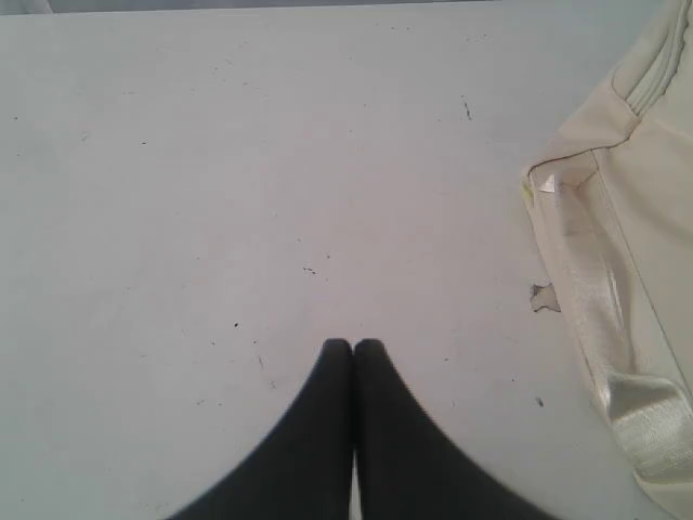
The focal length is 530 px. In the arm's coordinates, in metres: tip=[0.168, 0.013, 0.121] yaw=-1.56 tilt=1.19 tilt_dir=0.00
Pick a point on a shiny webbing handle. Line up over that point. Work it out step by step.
Shiny webbing handle: pixel (622, 326)
Where the gripper would land: below the picture
Gap right in the picture ~ 0.126 m
Gap up in the picture ~ 0.086 m
Picture right, in the arm's axes = (cos(yaw), sin(yaw)) = (cos(-1.56), sin(-1.56)) = (0.011, -1.000)
Picture up, in the arm's axes = (-sin(yaw), cos(yaw)) = (1.000, 0.011)
Move = gap right * picture right + gap up * picture up = 0.126 * (0.011, -1.000) + 0.086 * (1.000, 0.011) = (0.087, -0.125) m
Goal = tip + move = (0.168, 0.013) + (0.087, -0.125) = (0.255, -0.112) m
Distance to move = sqrt(0.087**2 + (-0.125)**2) = 0.152 m
Lined up before moving (within 0.02 m)? 0.152 >= 0.02, so no
